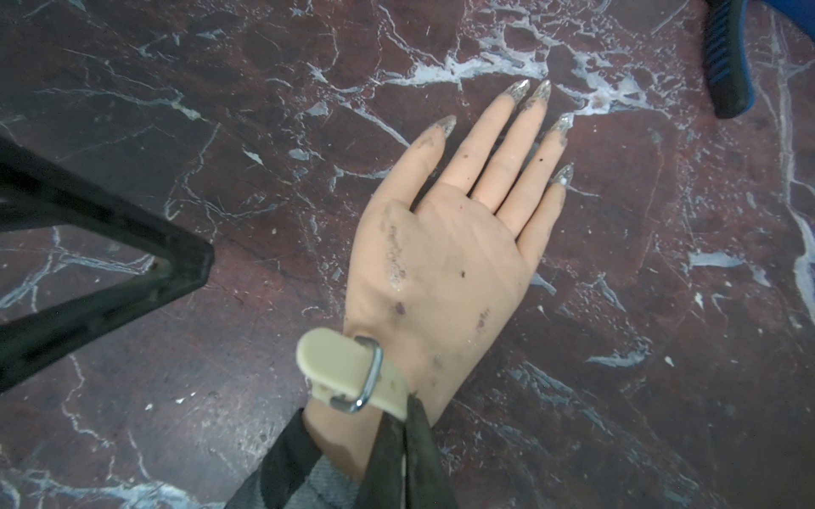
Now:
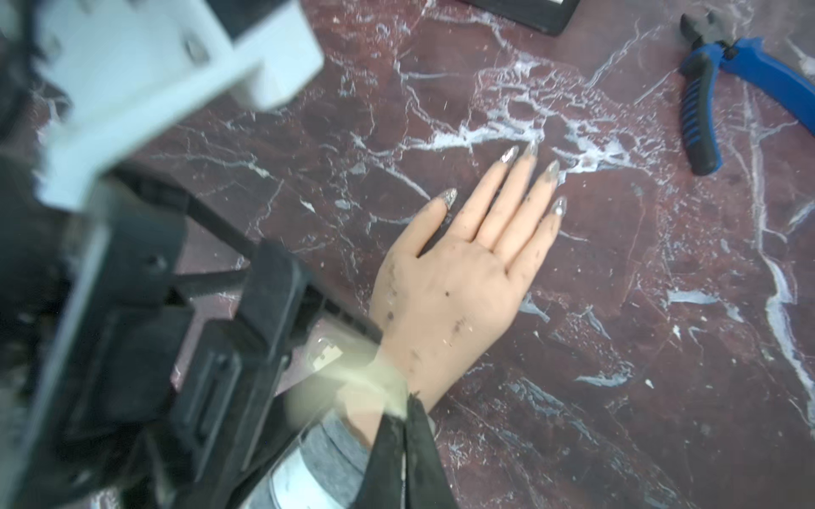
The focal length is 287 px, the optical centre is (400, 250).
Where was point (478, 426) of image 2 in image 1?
[473, 423]
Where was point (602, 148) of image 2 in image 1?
[615, 86]
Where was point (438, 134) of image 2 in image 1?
[420, 66]
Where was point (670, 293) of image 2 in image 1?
[692, 255]
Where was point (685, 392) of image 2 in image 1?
[708, 369]
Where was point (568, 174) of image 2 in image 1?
[576, 117]
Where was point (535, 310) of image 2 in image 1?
[539, 281]
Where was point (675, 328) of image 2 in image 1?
[697, 296]
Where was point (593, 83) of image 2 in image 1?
[604, 7]
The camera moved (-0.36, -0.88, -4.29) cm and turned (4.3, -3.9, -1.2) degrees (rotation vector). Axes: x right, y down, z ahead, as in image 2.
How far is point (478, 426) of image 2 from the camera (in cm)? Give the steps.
Same point in image 1: (473, 423)
Lens distortion: small, but non-square pixels can throw off triangulation
Depth by eye ≈ 18.4 cm
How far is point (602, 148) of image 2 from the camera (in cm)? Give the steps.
Same point in image 1: (615, 86)
Lens distortion: small, but non-square pixels can throw off triangulation
Depth by eye ≈ 23.7 cm
